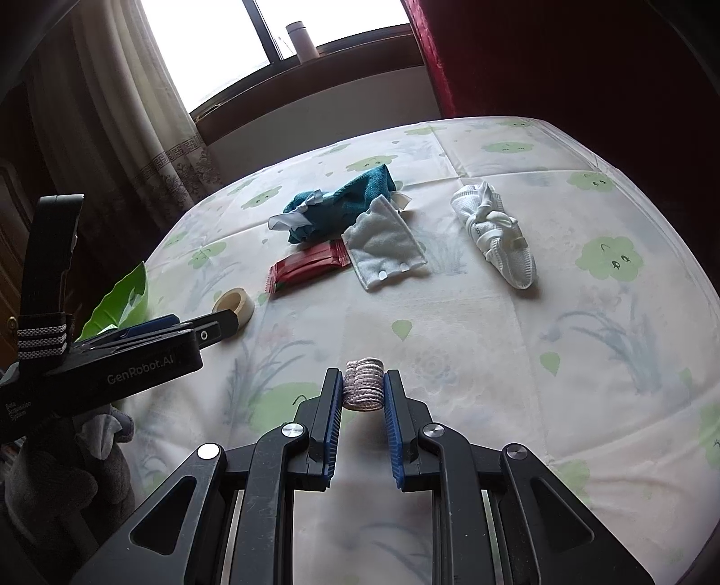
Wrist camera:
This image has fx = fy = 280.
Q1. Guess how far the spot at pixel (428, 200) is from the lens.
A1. 23.1 centimeters

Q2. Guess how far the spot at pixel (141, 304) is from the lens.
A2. 23.9 centimeters

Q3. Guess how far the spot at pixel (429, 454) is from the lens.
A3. 7.1 centimeters

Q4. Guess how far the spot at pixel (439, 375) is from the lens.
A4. 13.0 centimeters

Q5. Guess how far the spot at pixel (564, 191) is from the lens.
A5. 18.7 centimeters

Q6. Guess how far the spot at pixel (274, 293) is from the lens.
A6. 21.1 centimeters

